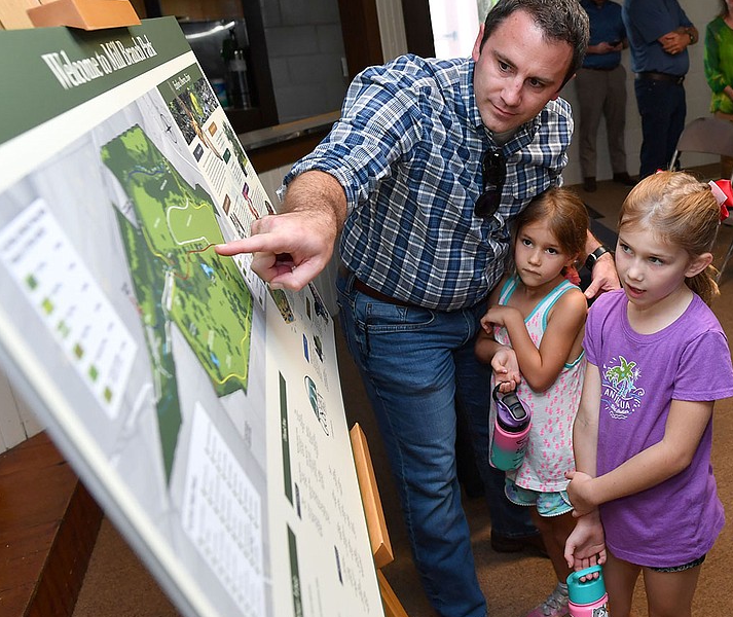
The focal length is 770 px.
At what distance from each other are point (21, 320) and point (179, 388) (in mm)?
181

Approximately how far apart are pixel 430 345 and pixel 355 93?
59cm

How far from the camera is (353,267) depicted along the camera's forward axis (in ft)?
5.74

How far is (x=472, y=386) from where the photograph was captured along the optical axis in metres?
1.97

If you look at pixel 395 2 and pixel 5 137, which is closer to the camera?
pixel 5 137

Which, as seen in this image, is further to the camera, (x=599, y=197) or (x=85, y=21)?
(x=599, y=197)

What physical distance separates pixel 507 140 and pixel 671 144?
4547 mm

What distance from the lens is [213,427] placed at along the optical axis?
0.62 metres

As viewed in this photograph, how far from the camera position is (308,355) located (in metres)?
1.24

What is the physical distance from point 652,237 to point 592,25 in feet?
18.5

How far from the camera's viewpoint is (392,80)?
149 cm

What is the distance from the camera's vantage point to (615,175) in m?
6.99

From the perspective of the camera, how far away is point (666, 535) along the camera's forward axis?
139 cm

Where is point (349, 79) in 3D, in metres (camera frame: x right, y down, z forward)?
(-0.14, -1.79, 6.02)

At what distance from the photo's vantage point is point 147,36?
1315 millimetres

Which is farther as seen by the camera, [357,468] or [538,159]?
[538,159]

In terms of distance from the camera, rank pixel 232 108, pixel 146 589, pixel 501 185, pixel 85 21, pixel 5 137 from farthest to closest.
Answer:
pixel 232 108
pixel 146 589
pixel 501 185
pixel 85 21
pixel 5 137

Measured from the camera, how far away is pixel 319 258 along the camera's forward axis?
980 mm

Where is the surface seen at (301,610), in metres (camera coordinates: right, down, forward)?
(-0.05, 0.24, 0.61)

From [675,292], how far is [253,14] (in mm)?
4741

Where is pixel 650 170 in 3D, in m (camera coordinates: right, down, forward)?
(2.06, -1.00, 5.57)

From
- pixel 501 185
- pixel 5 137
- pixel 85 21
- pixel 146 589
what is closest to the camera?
pixel 5 137

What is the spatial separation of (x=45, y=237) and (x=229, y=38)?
5.39m
